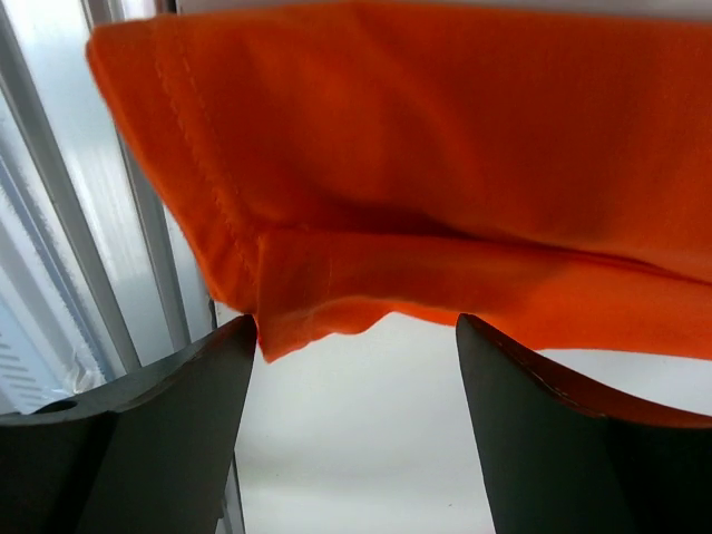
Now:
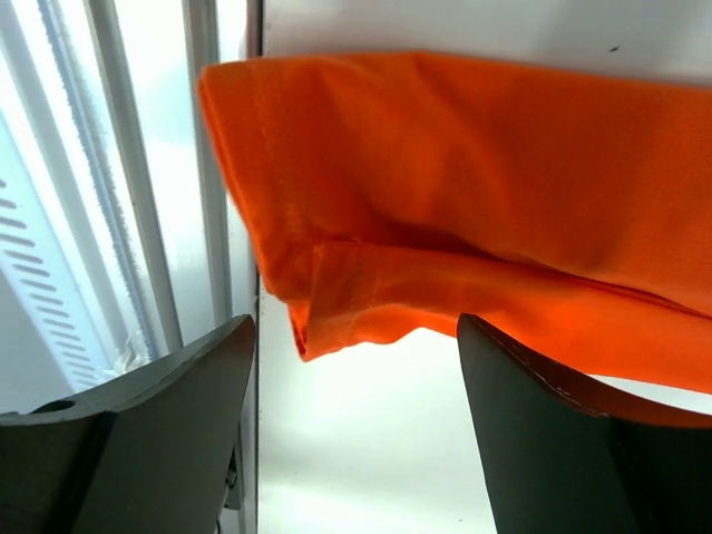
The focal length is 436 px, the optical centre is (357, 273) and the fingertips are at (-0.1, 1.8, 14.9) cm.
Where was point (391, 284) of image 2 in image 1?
[347, 274]
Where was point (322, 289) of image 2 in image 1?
[269, 284]
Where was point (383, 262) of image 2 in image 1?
[335, 250]
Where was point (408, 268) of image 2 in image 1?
[365, 254]
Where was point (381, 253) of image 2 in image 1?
[332, 240]
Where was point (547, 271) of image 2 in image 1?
[523, 245]
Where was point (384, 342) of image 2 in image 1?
[354, 332]
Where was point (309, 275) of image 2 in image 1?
[254, 270]
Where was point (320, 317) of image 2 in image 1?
[272, 315]
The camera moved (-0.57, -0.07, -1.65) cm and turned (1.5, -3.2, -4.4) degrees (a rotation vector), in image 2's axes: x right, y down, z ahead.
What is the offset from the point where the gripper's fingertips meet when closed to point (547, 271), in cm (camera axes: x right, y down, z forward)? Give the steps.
Match in image 1: (523, 245)
Lens distortion: small
Corrected for the turn = (523, 245) rotated by (-1.5, 3.2, 4.4) degrees = (553, 270)
Parallax in x = 553 − 547 = 6 px, too small to triangulate
Depth ≈ 15.0 cm
Right of the camera = (x − centre x) × depth / focal length = (547 − 357) × 15.0 / 436 = 6.5 cm
Down from the camera = (y − centre y) × depth / focal length = (271 − 273) × 15.0 / 436 = -0.1 cm
Offset = (right, down, depth) − fingertips = (6.5, -0.1, 15.0) − (-0.1, 1.8, 14.9) = (6.6, -1.9, 0.1) cm
Is that point where the fingertips would close? no
